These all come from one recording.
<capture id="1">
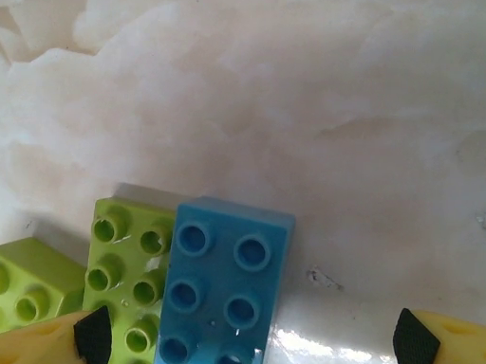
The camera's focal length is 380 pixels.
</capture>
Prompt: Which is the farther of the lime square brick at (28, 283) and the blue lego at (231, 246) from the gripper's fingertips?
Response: lime square brick

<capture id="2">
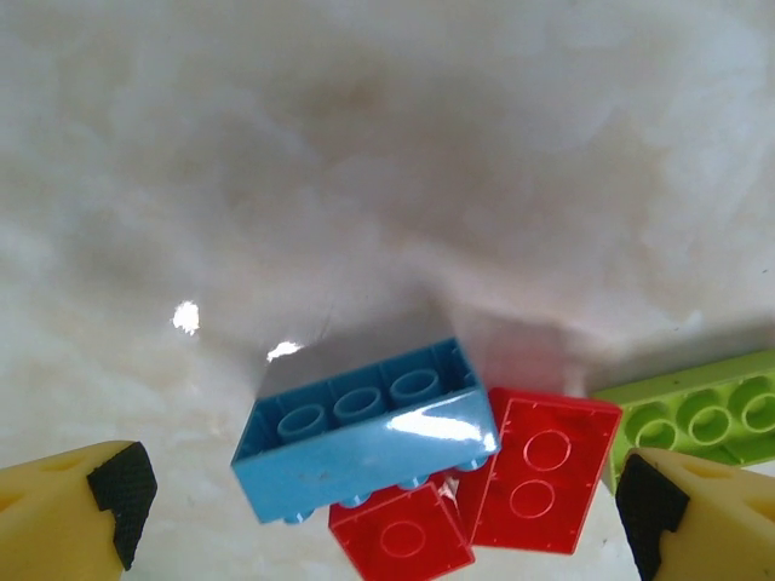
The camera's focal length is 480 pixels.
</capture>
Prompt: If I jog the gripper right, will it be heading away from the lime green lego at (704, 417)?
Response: no

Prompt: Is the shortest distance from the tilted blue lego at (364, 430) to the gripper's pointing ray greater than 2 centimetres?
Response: no

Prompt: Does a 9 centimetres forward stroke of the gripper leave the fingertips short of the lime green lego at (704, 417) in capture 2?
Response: no

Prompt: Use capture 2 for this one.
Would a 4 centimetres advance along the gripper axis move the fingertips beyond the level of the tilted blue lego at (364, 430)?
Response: yes

